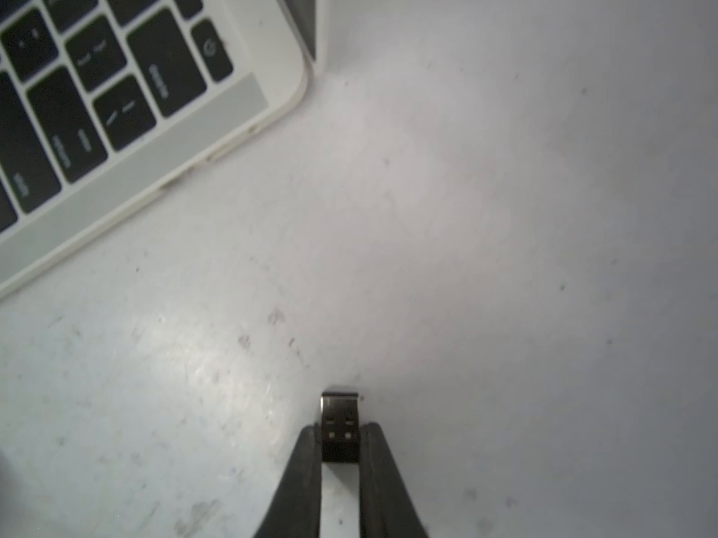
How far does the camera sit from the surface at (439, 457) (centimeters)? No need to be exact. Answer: Depth: 10 centimeters.
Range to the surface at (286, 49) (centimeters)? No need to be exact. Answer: 9 centimeters.
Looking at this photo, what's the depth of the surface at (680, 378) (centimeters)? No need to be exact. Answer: Estimated at 9 centimeters.
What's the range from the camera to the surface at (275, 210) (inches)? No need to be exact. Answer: Roughly 4 inches.
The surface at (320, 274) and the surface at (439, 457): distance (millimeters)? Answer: roughly 66 millimeters
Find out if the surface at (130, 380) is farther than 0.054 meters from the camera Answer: yes
